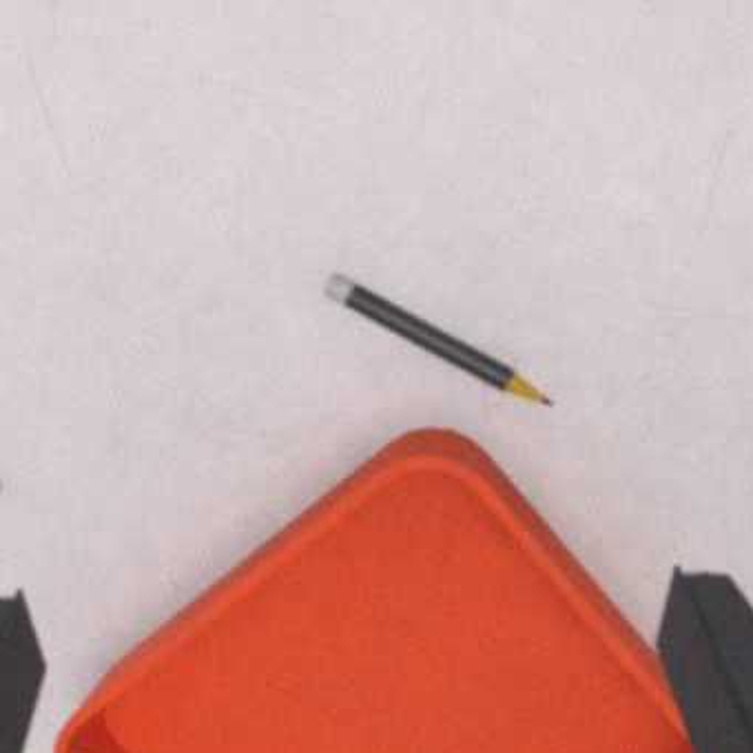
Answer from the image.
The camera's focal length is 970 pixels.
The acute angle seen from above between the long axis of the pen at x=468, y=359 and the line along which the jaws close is 29°.
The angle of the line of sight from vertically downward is 11°.
